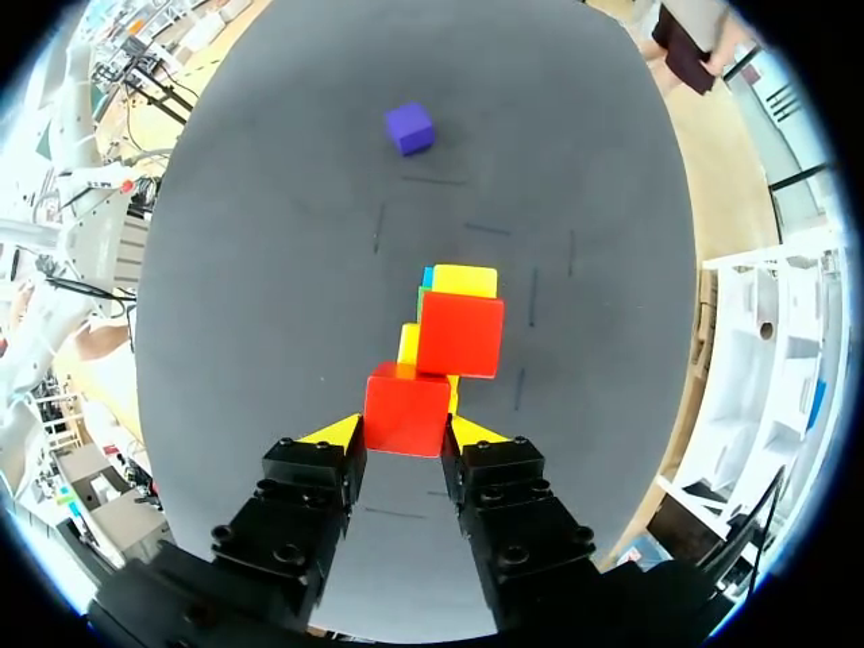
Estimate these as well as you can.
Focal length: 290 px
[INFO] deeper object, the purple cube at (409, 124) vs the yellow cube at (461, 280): The purple cube.
